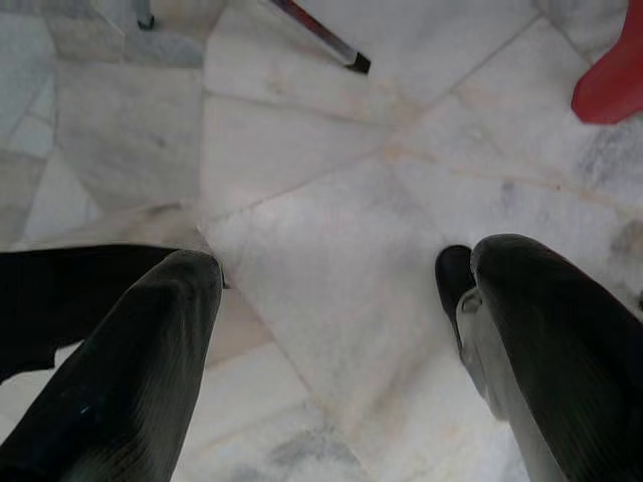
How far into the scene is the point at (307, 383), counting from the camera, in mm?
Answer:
661 millimeters from the camera.
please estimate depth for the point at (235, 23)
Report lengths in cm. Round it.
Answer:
69 centimeters from the camera.
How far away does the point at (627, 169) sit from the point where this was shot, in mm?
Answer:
I'd say 582 millimeters.
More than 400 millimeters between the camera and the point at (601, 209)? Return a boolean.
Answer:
True
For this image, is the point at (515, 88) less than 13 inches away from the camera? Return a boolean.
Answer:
False
